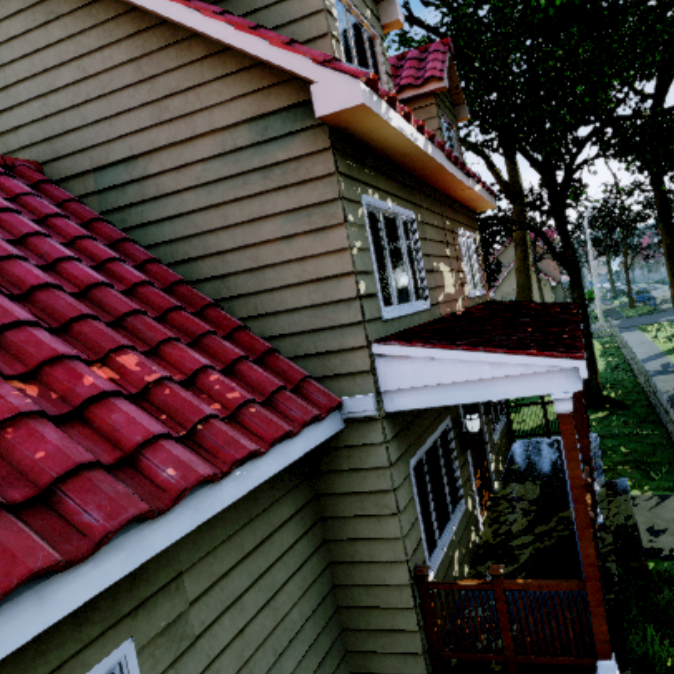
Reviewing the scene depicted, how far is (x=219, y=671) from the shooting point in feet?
13.8

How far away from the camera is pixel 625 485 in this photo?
9228 millimetres

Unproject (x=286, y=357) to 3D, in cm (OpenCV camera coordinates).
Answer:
(-50, 22, 579)

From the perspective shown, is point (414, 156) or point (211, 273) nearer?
point (211, 273)

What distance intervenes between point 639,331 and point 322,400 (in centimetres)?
3172

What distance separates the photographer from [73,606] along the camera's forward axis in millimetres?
2764

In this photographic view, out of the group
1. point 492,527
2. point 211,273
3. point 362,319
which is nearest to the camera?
point 362,319

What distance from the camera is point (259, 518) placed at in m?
4.91

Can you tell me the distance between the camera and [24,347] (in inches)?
151

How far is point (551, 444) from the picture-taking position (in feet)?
38.7

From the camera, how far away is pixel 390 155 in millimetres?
6613

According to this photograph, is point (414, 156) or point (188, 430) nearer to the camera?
point (188, 430)

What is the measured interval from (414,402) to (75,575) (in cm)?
326

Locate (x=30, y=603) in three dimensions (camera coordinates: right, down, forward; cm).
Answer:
(-133, 118, 259)

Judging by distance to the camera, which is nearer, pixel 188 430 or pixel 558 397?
pixel 188 430

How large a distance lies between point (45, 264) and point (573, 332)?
554 centimetres

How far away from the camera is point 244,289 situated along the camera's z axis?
5.89m

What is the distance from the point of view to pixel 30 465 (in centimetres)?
306

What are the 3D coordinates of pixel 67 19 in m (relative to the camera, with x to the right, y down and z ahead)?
(-3.01, -3.62, 6.46)

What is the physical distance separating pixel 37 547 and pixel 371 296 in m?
3.70

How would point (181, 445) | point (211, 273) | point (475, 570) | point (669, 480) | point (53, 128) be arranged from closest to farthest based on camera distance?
point (181, 445)
point (211, 273)
point (53, 128)
point (475, 570)
point (669, 480)

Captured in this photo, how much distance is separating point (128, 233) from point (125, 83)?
5.36 ft

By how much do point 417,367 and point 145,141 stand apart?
393 centimetres
